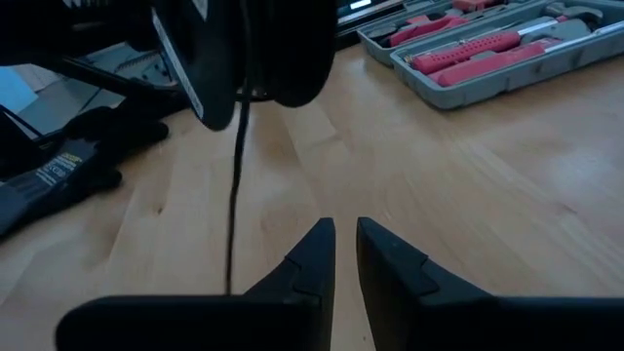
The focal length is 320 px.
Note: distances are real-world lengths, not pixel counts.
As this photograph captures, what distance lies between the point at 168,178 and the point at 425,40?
0.321 metres

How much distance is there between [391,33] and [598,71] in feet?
0.758

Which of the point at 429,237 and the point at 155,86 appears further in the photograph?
the point at 155,86

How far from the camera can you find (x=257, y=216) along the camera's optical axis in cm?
24.4

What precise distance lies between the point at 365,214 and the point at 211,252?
0.373 ft

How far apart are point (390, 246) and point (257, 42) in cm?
6.4

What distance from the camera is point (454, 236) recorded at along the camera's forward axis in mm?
182

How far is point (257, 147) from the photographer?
32.7cm

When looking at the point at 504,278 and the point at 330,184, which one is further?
the point at 330,184

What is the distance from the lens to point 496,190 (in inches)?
7.82

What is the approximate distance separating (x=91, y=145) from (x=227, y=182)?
0.720 feet

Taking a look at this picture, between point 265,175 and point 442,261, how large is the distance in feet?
0.543

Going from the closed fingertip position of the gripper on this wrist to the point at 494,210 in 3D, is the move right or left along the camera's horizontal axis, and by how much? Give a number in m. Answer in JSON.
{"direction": "right", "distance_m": 0.097}

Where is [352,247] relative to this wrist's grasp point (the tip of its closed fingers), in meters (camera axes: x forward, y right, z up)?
(0.088, 0.013, -0.025)

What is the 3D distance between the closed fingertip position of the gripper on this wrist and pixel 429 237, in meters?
0.098

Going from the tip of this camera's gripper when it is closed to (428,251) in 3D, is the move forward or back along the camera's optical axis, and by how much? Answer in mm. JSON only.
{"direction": "forward", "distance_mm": 70}

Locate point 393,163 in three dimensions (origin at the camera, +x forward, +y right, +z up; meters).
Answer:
(0.247, 0.061, 0.010)

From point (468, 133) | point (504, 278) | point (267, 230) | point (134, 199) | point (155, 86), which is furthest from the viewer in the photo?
point (155, 86)

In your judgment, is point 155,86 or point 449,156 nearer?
point 449,156

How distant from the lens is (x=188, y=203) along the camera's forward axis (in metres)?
0.285

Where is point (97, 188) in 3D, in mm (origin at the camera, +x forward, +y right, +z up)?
(349, -241, -13)

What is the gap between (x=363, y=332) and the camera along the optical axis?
0.155 meters

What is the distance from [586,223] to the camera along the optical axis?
0.542 feet

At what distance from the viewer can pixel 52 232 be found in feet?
1.027

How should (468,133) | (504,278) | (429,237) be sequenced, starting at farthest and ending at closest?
(468,133) → (429,237) → (504,278)

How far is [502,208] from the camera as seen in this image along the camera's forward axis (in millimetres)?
187

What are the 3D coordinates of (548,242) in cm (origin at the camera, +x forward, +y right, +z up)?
(16.4, 12.2, -3.4)
